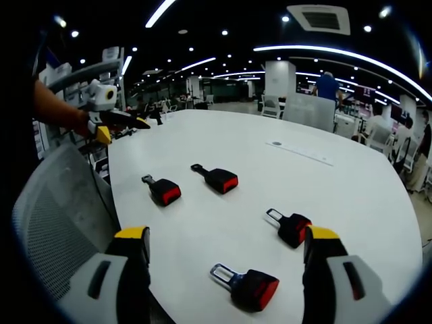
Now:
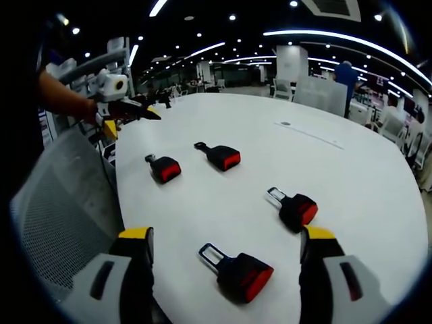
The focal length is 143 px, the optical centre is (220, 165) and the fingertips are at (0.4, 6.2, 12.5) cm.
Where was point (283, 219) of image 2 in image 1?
[282, 237]
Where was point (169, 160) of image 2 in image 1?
[169, 183]
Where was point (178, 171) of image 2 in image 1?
[178, 194]
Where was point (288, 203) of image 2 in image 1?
[286, 222]
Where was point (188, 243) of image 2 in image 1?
[198, 264]
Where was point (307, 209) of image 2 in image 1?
[303, 227]
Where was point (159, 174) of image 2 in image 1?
[160, 197]
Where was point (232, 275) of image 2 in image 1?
[244, 289]
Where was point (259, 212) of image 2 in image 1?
[260, 232]
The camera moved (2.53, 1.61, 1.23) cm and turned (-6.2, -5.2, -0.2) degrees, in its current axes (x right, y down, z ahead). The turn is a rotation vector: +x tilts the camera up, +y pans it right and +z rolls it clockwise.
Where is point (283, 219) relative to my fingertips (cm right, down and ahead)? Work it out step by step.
Match in image 1: (282, 237)
Lens distortion: too large to triangulate
Depth by eye ≈ 17.8 cm
Right of the camera ≈ 8.8 cm
Down from the camera ≈ 7.5 cm
From the fingertips = (right, down, depth) − fingertips = (8.8, 7.5, 17.8) − (0.4, 6.2, 12.5) = (8.4, 1.3, 5.3) cm
Between the fingers? no
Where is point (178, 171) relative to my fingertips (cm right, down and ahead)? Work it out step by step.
Match in image 1: (178, 194)
Lens distortion: small
Corrected for the turn = (178, 194) rotated by (6.2, 5.2, 0.2) degrees = (192, 178)
Disparity in x = 192 − 178 = 14 px
Pixels from centre = 192 − 220 = -28 px
Depth = (focal length × move right − pixels from centre × move ahead) ÷ disparity = (143 × 2.53 − (-28) × 1.23) ÷ 14 = (361.79 − (-34.44)) ÷ 14 = 396.23 ÷ 14 = 28.3 cm
Right of the camera ≈ -8.6 cm
Down from the camera ≈ 1.1 cm
From the fingertips = (right, down, depth) − fingertips = (-8.6, 1.1, 28.3) − (0.4, 6.2, 12.5) = (-9.0, -5.1, 15.8) cm
Between the fingers? no
